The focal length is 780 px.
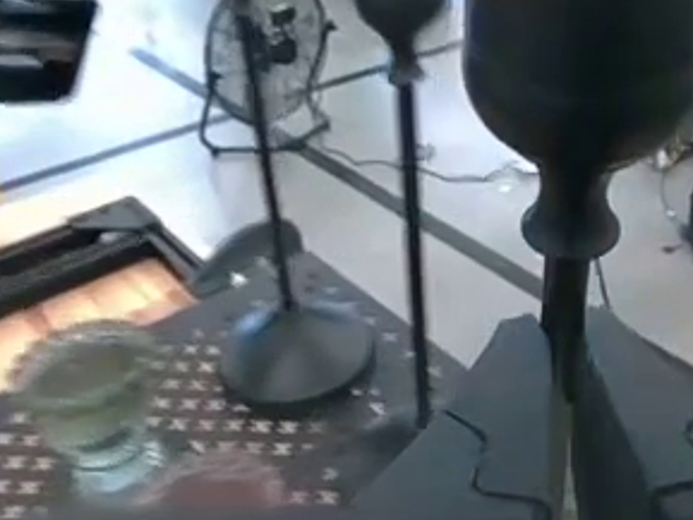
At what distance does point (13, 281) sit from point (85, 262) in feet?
0.17

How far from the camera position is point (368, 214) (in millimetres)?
2320

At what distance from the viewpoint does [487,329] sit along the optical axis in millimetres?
1832

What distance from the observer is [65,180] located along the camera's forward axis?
8.566ft

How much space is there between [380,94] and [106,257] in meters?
2.48

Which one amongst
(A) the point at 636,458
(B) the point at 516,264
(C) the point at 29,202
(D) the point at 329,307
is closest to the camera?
(A) the point at 636,458

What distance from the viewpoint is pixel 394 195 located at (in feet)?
7.88

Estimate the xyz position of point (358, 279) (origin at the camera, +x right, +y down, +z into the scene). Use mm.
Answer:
(39, 49, 2063)

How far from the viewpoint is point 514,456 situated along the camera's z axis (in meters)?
0.07

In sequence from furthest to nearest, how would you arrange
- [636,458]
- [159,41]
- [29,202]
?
[159,41] > [29,202] > [636,458]

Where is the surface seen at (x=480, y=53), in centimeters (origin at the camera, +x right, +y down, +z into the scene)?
(1.5, -2.3, 8.4)

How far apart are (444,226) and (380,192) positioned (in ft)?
0.94

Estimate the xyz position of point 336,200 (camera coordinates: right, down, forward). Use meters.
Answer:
(-0.021, -0.184, 2.404)

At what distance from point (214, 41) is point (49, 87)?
2.29 m

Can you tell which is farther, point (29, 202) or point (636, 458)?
point (29, 202)

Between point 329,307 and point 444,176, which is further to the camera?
point 444,176

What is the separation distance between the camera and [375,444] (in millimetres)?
300

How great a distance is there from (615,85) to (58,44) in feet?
0.88

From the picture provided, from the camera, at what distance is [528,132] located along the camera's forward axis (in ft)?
0.28

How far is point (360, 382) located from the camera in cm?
34.3

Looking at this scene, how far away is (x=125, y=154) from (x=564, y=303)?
275.0cm

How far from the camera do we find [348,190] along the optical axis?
2.45 metres

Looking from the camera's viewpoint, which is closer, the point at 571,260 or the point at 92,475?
the point at 571,260
